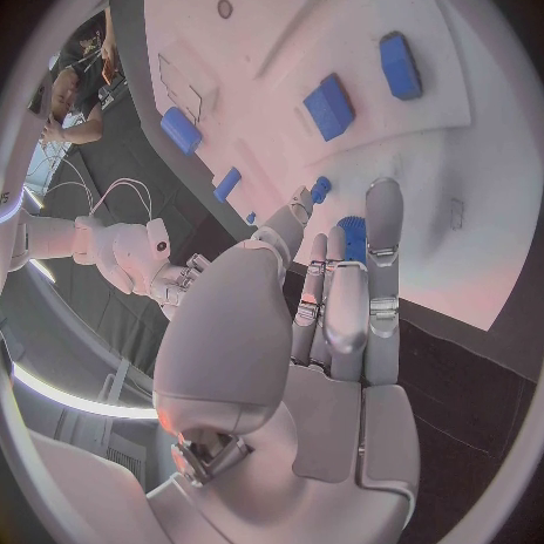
the surface at column 272, row 130 → the surface at column 285, row 178 length (cm)	4.7
the surface at column 191, row 137 or the surface at column 153, row 178 farther away	surface at column 153, row 178
the surface at column 272, row 130 camera distance (cm)	11.8
